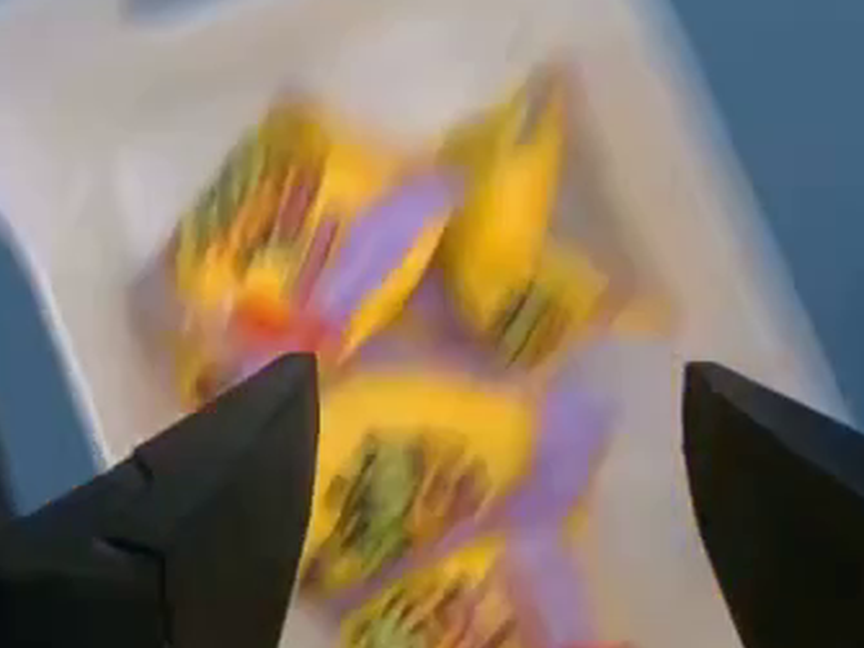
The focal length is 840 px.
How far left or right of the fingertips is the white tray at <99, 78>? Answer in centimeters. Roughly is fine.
Left: 9 cm.
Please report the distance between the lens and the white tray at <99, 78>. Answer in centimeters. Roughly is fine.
Approximately 20 cm.
